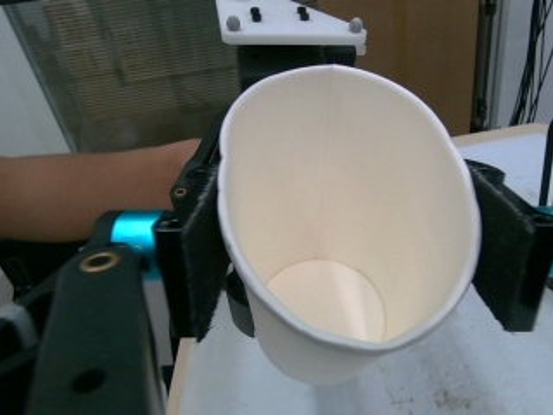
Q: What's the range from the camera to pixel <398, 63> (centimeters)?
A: 174.9 cm.
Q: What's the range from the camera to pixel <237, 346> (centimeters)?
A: 29.7 cm.
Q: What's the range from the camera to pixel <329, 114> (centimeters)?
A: 13.5 cm.
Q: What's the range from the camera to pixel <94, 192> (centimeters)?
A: 32.9 cm.
